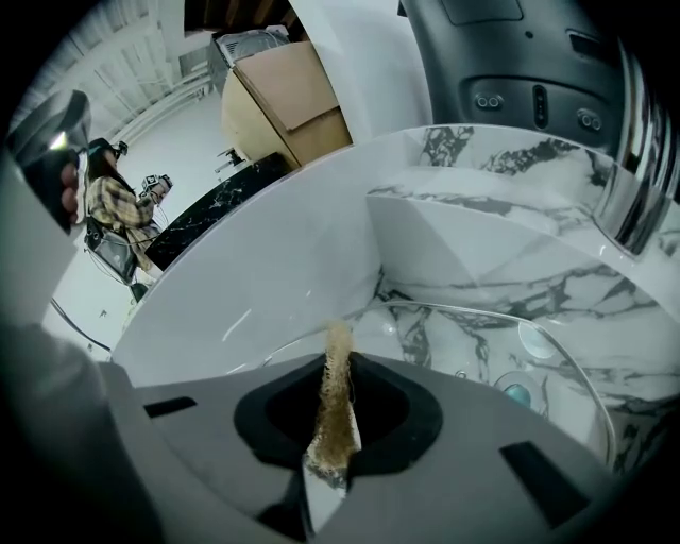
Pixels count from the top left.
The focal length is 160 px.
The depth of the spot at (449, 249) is 0.103 m.
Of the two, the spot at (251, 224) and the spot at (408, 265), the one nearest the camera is the spot at (251, 224).
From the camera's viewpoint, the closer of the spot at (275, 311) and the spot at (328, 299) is the spot at (275, 311).
